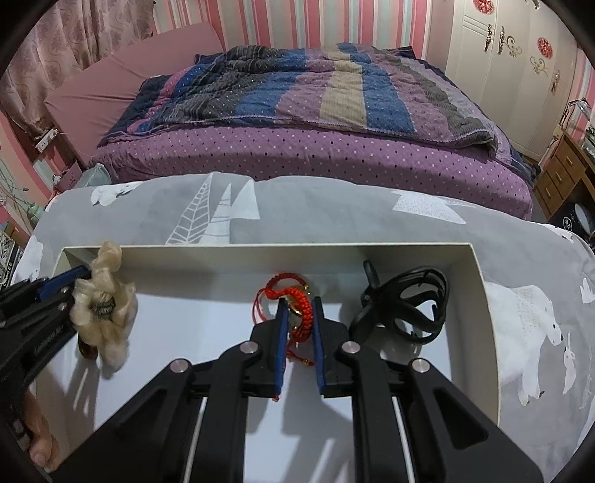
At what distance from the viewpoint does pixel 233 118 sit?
73.5cm

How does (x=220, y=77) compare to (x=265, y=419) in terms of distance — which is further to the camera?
(x=220, y=77)

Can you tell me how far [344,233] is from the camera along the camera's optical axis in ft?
0.515

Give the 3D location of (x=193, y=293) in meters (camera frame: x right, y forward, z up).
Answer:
(-0.069, 0.138, -0.033)

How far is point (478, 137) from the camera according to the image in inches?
21.63

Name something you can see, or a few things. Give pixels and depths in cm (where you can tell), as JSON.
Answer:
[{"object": "grey animal-print cloth", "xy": [335, 219], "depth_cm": 16.4}, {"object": "white shallow tray", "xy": [260, 256], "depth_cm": 12.3}, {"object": "fluffy cream ornament", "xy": [106, 308], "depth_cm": 11.1}, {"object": "red braided bracelet", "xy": [299, 316]}]

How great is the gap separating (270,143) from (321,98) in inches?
11.12

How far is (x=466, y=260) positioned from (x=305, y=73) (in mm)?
1233

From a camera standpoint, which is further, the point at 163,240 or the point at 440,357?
the point at 163,240

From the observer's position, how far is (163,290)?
0.139m

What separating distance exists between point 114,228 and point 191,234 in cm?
10.2

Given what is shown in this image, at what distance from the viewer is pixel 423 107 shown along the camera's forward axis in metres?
0.694

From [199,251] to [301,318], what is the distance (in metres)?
0.068

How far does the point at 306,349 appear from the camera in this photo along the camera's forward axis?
0.390 feet

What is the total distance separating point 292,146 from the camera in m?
0.689

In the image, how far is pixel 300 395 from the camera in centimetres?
10.6

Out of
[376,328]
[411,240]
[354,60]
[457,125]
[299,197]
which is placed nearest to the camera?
[376,328]

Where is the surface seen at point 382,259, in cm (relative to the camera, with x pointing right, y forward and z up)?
(4.8, 12.3, -0.9)
